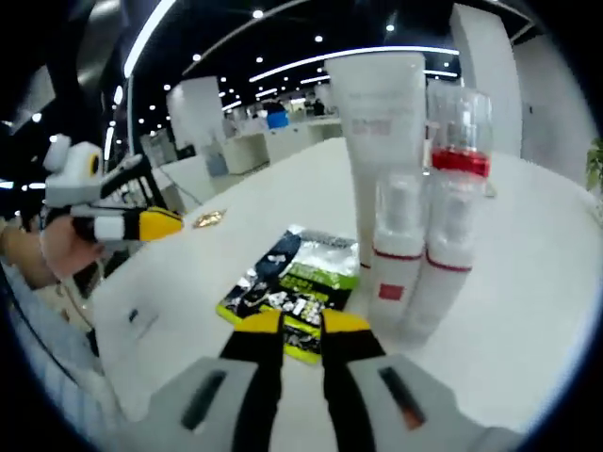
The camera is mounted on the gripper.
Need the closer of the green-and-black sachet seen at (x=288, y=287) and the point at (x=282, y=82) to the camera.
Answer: Pretty sure it's the green-and-black sachet seen at (x=288, y=287).
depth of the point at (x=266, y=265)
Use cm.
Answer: Maybe 22.8 centimeters.
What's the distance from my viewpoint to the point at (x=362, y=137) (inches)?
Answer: It's roughly 4.0 inches from the lens.
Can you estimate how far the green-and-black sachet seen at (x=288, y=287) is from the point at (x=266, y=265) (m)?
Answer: Estimated: 0.049 meters.
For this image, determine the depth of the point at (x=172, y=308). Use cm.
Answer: Around 18.6 centimeters.
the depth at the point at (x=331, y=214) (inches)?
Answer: Depth: 12.2 inches.
